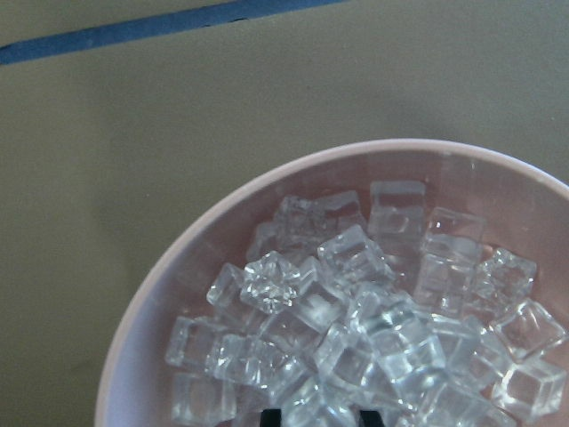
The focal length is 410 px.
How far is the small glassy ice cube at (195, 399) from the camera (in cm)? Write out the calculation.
Physical span ≈ 2.8 cm
Opposite edges: (173, 398), (235, 403)
Span in the image = √((235 - 173)² + (403 - 398)²) = 62 px
Distance = focal length · physical span / span in the image = 410 · 2.8 / 62 = 18.5 cm
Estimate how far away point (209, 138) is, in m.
0.222
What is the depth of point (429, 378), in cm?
14.6
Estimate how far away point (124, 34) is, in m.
0.214
